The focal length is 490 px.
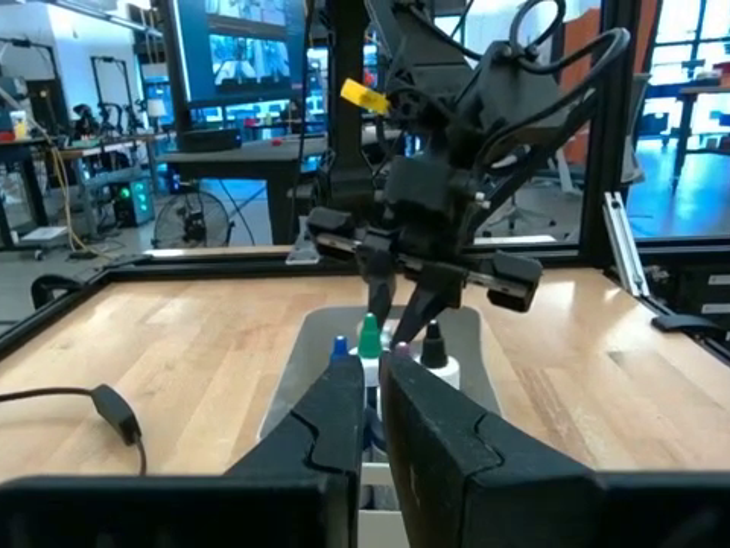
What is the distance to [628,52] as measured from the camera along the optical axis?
2.101 feet

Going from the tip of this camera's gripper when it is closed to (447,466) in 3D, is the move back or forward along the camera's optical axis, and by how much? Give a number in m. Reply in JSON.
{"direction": "back", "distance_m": 0.043}

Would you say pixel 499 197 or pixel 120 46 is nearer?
pixel 499 197

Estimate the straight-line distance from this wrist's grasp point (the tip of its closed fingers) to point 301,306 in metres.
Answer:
0.53

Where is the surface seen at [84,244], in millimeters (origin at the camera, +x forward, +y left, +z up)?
(3718, 2235, 237)

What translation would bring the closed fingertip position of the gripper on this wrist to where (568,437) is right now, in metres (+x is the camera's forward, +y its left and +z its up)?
(0.265, -0.148, -0.100)

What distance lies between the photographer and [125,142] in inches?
160.79

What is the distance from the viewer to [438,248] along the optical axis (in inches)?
14.41

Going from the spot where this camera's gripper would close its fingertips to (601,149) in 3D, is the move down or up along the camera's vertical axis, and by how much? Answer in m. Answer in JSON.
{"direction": "up", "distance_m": 0.184}

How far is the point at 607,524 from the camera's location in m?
0.04

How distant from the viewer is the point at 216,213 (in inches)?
133.64

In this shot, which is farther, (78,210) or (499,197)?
(78,210)

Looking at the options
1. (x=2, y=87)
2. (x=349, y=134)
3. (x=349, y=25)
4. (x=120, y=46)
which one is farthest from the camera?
(x=120, y=46)

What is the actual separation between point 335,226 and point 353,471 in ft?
1.10

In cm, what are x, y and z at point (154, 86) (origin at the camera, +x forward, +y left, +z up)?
(474.4, 210.9, 187.9)

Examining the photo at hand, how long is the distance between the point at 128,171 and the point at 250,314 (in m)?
4.13

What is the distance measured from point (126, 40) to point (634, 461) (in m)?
5.77

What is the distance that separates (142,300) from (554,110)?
559mm

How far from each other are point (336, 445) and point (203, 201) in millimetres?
3538

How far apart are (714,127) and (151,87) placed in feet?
16.50

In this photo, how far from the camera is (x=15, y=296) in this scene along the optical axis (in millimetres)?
2836

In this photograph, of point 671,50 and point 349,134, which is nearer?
point 349,134

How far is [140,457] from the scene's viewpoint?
35.7 cm

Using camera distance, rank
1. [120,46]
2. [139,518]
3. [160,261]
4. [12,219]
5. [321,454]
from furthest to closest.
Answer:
[120,46] > [12,219] > [160,261] > [321,454] > [139,518]

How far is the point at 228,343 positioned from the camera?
53.3 cm

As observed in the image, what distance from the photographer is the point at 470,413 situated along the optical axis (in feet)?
0.25

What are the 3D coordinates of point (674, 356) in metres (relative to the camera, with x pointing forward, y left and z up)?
(0.483, -0.287, -0.078)
